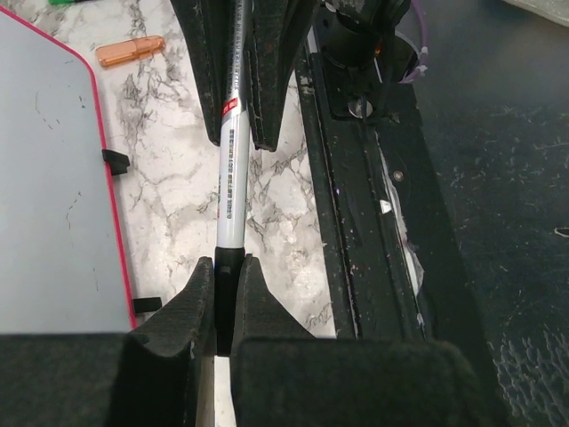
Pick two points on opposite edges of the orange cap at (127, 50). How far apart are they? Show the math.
True span: about 8.4 cm
Edge pixels: (98, 58), (165, 42)
Span in the image = sqrt((165 - 98)^2 + (58 - 42)^2) = 69 px
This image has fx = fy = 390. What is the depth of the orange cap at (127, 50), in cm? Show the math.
Distance = focal length * true span / span in the image = 390 * 8.4 / 69 = 47.5 cm
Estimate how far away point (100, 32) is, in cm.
49.7
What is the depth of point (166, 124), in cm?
44.8
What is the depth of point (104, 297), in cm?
31.7
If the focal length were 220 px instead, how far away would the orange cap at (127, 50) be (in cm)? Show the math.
Distance = focal length * true span / span in the image = 220 * 8.4 / 69 = 26.8 cm
